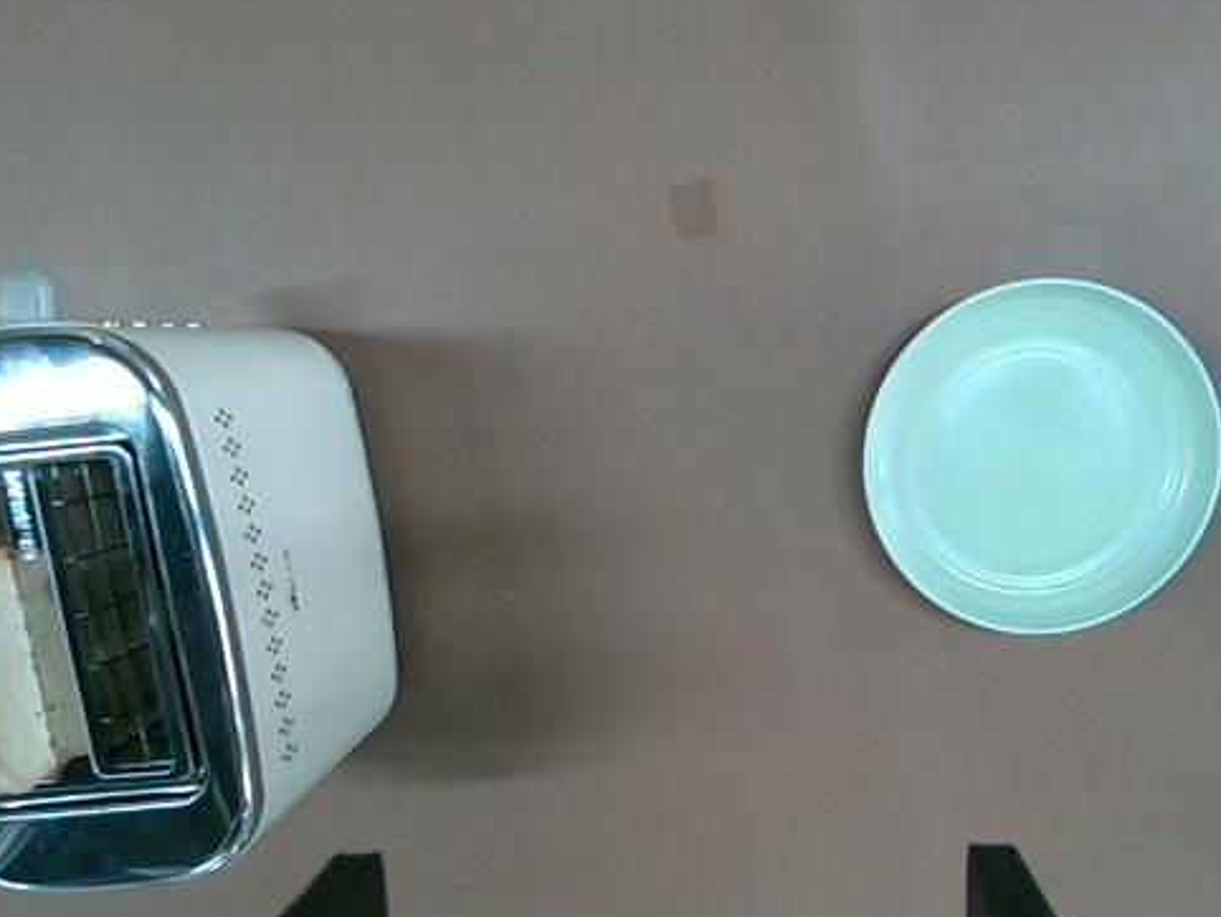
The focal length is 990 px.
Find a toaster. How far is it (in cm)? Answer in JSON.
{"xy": [295, 566], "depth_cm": 47.2}
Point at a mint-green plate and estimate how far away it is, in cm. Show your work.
Pixel: (1044, 459)
Opposite edges: (1043, 279), (1043, 634)
Span in pixels = 634 - 279 = 355 px
Real span ≈ 19.9 cm
Depth = focal length * real span / span in pixels = 990 * 19.9 / 355 = 55.5 cm
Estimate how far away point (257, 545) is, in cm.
44.3
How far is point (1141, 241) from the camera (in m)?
0.54
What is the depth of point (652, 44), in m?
0.54
